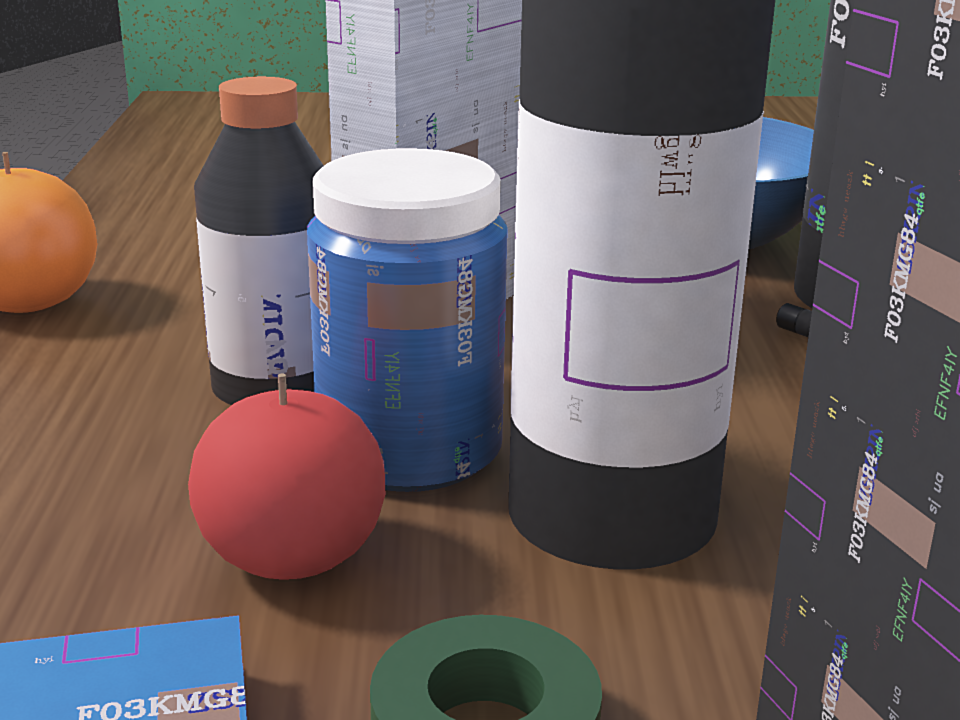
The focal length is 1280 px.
Does the bottle at (x=257, y=241) sit beyond the 0.3 meters mark from the camera? Format: JSON
=> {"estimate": true}
Please give distance of the bottle at (x=257, y=241) from the jar at (x=412, y=307). Use meters. Format: JSON
=> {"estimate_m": 0.09}
Could you check if the jar at (x=412, y=307) is closer to the camera than 0.28 meters? Format: JSON
=> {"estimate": false}
depth from camera for the spot at pixel (x=709, y=289)
Use meters. Format: JSON
=> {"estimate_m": 0.40}
how far away is the spot at pixel (x=348, y=626) from the camera in this shot
Use meters. Format: JSON
=> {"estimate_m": 0.40}
Is the distance from the camera to the spot at pixel (x=265, y=102) smaller than the distance from the camera to the spot at pixel (x=319, y=629)? Format: JSON
=> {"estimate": false}
What is the direct line distance between the spot at pixel (x=319, y=629) and the spot at pixel (x=906, y=197) in meters? Format: JSON
=> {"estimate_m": 0.23}
